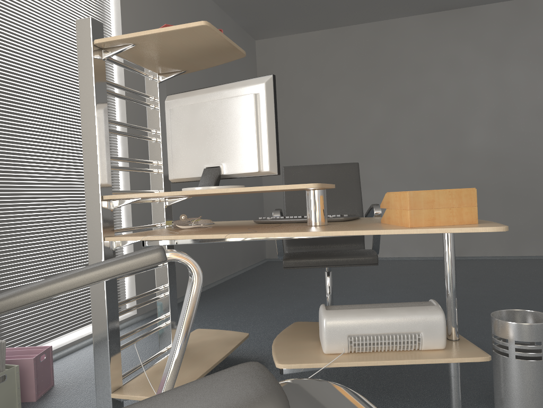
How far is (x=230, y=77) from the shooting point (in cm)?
544

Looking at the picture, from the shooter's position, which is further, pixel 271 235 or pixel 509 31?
pixel 509 31

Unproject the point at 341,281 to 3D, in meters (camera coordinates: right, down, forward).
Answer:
(0.69, 0.76, 4.59)

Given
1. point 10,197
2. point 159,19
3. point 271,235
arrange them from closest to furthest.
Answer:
1. point 271,235
2. point 10,197
3. point 159,19

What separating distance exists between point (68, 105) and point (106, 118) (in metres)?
1.32

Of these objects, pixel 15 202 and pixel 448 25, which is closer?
pixel 15 202

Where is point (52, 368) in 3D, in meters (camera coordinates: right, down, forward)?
(-1.05, 0.79, 2.26)

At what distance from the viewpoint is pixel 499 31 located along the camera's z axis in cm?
549

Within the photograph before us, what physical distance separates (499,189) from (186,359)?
4.67 meters

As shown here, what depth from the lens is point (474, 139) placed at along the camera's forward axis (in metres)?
5.60

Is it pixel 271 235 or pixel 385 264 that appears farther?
pixel 385 264

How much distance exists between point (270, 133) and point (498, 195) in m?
4.65

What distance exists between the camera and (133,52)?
1.89m

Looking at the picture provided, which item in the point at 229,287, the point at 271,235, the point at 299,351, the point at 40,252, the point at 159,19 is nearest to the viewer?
the point at 271,235

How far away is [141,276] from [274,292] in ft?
4.07

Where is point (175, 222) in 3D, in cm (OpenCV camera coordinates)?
(-44, 8, 215)

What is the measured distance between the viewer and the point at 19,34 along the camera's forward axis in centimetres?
262

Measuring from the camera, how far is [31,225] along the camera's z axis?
2.64m

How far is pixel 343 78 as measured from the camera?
604cm

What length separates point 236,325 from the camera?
319 cm

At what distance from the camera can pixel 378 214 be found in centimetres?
250

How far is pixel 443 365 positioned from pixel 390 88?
14.0 feet

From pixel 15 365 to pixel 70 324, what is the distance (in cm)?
90
